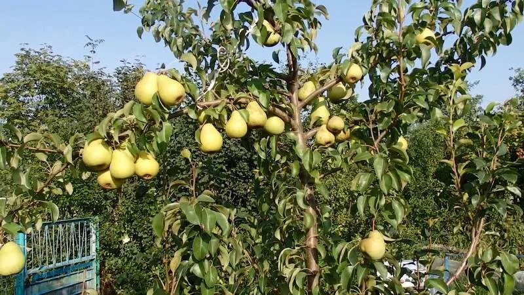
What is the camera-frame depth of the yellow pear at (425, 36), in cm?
152.8
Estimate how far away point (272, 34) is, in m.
1.55
